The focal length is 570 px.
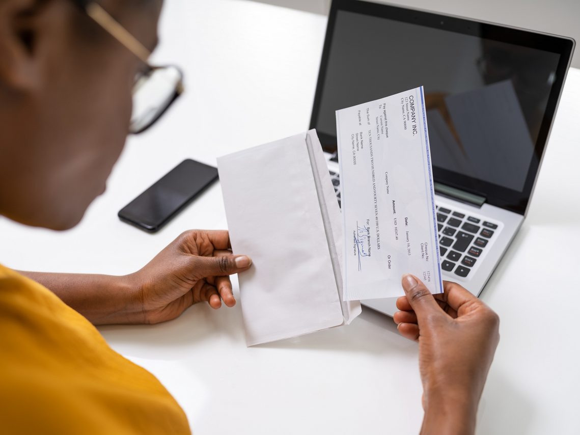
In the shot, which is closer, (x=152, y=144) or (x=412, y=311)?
(x=412, y=311)

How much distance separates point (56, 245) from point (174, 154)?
0.31 m

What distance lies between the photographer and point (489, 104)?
33.7 inches

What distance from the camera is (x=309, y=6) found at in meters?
2.72

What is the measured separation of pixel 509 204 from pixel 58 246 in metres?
0.72

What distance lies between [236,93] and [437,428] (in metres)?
0.92

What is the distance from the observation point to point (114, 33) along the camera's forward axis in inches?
15.0

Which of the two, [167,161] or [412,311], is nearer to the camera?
[412,311]

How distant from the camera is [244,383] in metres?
0.70

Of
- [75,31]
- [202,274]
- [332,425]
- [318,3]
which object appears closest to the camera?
[75,31]

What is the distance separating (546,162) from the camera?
3.47ft

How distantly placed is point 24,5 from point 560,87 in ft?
2.33

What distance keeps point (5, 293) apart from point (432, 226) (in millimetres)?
448

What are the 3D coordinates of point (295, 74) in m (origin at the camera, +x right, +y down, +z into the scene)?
(0.01, -0.34, 1.36)

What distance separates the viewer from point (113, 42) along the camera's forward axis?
0.39m

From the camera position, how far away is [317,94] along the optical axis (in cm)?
101

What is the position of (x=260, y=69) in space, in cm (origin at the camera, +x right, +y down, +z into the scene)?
(-7, -36, 139)

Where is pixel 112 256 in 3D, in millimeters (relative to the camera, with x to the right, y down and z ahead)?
(-283, 62, 898)

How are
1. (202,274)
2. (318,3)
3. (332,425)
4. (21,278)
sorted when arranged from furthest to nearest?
(318,3) > (202,274) > (332,425) > (21,278)

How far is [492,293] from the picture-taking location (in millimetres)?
803

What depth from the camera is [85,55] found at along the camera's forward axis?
1.27 feet

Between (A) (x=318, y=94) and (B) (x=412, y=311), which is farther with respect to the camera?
(A) (x=318, y=94)

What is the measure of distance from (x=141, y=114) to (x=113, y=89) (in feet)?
0.24
